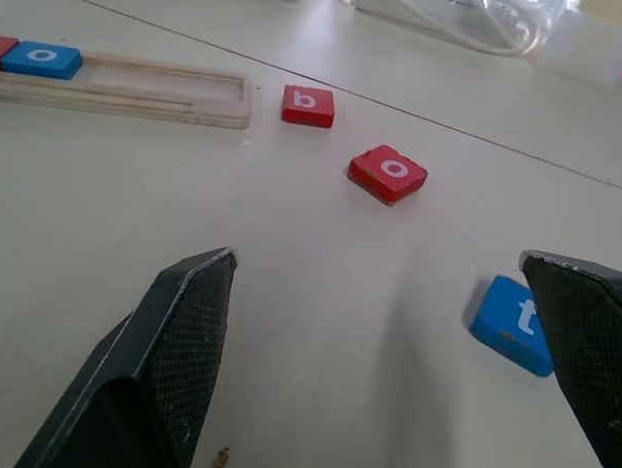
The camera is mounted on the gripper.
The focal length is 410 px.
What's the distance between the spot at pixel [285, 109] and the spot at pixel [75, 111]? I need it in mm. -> approximately 109 mm
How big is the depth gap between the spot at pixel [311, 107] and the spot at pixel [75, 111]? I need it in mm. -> approximately 37 mm
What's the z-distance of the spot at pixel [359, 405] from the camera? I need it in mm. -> approximately 122 mm
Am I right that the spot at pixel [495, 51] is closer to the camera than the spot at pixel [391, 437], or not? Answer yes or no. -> no
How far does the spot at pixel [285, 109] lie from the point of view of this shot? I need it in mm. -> approximately 235 mm
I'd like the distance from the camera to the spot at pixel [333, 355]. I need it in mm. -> approximately 133 mm
